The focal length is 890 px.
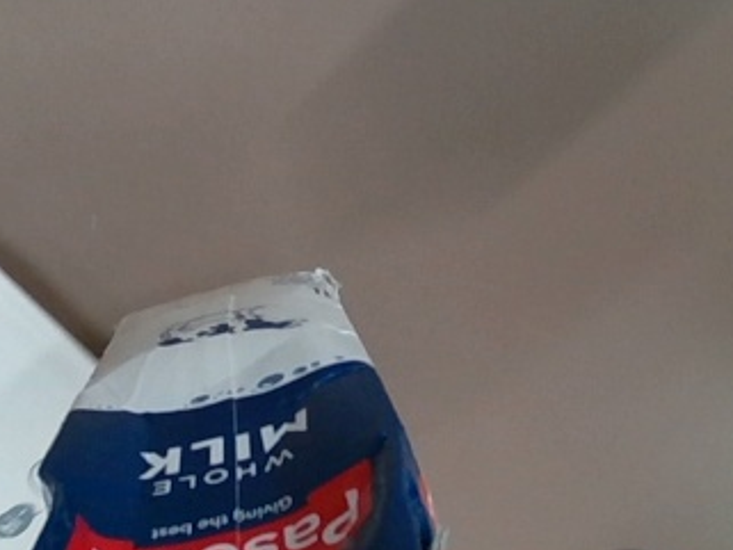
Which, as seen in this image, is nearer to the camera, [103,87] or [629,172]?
[103,87]

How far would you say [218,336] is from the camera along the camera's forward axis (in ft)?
0.677

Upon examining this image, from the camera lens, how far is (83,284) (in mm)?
417

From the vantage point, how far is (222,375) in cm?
18.6

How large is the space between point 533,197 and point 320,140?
0.367ft

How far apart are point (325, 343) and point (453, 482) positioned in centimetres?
33.9

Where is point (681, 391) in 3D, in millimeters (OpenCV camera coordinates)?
(181, 68, 519)

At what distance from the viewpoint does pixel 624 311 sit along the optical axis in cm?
48.9

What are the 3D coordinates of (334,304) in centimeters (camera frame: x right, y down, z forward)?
(-0.9, 0.8, 23.0)

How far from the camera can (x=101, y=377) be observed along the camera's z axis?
0.198 m

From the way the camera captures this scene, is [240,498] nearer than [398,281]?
Yes

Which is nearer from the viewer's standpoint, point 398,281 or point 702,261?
point 398,281

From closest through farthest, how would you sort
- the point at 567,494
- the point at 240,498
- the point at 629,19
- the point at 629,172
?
the point at 240,498, the point at 629,19, the point at 629,172, the point at 567,494

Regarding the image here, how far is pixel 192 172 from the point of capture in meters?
0.410

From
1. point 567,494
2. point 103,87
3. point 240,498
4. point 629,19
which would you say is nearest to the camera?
point 240,498

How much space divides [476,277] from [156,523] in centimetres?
33.7

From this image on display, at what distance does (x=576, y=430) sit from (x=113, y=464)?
397 mm

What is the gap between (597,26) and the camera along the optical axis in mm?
427

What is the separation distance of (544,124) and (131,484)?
33.3 cm

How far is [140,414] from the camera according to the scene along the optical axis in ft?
0.575

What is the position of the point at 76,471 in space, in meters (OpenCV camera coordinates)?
(-0.053, 0.036, 0.155)

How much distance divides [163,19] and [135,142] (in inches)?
2.15

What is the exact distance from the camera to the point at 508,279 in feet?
1.530
